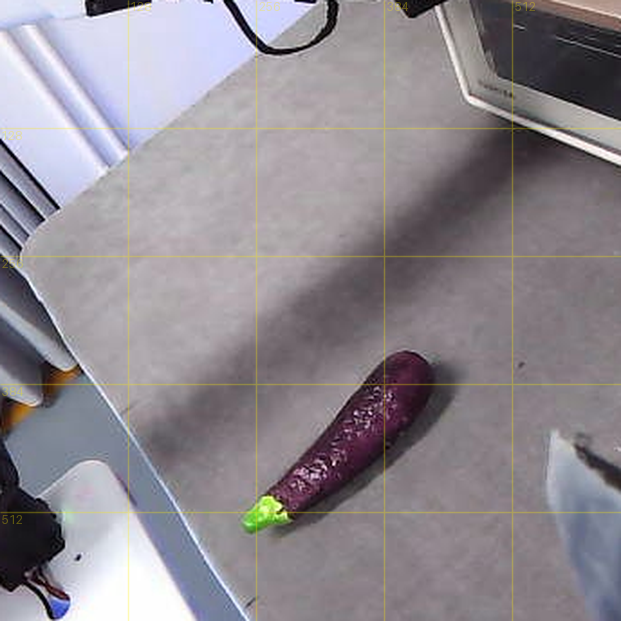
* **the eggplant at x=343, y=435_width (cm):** 3.7
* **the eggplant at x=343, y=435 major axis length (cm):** 15.2
